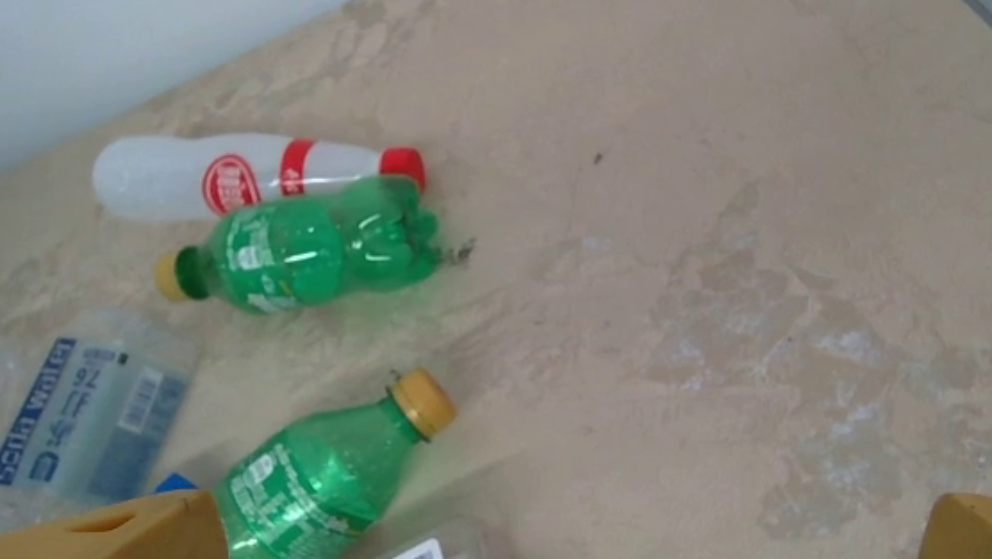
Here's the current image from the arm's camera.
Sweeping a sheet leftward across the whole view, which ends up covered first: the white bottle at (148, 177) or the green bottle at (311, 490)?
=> the green bottle
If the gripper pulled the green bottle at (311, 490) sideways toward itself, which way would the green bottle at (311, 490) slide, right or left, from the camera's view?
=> right
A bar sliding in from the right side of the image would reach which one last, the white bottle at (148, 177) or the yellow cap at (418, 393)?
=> the white bottle
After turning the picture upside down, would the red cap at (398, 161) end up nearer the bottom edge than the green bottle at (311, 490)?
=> yes
